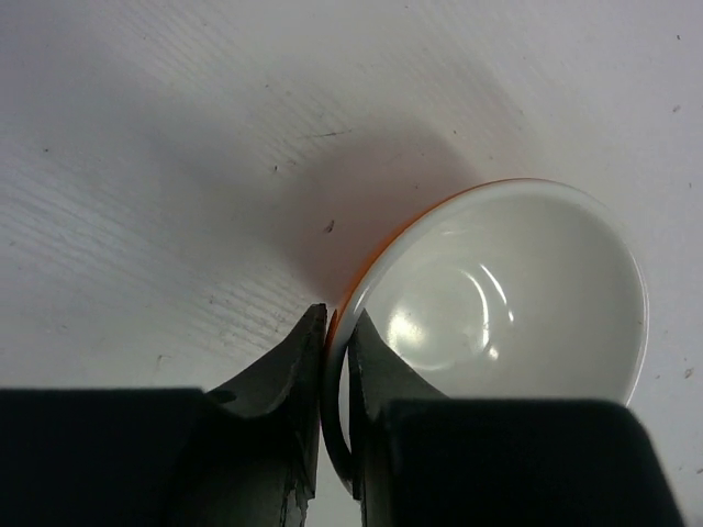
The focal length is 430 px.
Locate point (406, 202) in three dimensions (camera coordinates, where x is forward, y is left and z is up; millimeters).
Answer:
(187, -21, 28)

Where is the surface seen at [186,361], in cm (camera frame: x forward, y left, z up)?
(18.3, 7.4, -4.1)

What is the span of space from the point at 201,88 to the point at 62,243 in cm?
7.6

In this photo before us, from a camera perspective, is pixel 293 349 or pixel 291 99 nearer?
pixel 293 349

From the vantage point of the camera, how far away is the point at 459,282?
0.577 ft

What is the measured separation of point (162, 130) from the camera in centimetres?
15.3

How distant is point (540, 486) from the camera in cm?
3.0

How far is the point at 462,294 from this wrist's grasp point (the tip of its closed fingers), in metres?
0.061

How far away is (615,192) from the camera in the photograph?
0.709ft

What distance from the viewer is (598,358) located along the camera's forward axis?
0.155 m

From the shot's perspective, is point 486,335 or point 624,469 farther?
point 486,335

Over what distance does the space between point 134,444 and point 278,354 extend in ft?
0.221

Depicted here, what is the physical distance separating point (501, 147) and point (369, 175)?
62 millimetres

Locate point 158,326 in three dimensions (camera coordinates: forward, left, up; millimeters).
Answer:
(175, 82, -25)

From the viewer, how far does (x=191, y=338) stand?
0.593 feet

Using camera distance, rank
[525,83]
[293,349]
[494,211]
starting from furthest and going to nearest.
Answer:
[525,83], [494,211], [293,349]

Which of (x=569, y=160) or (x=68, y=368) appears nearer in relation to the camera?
(x=68, y=368)

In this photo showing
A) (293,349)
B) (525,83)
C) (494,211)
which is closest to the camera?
(293,349)

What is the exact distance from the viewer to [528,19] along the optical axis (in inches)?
6.89

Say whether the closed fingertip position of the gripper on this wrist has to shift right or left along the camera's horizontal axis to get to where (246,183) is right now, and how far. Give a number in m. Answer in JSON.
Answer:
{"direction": "left", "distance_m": 0.035}

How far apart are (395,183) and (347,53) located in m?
0.054

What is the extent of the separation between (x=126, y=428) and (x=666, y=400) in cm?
34.6

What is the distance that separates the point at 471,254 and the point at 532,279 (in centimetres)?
2.5

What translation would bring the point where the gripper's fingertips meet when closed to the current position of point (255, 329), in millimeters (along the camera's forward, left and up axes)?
(39, 37, -3)

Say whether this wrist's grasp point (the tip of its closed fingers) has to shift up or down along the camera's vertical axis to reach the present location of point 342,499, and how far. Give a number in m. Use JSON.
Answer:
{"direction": "down", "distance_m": 0.103}

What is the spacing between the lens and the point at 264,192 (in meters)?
0.169

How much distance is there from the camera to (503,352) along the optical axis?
0.181 meters
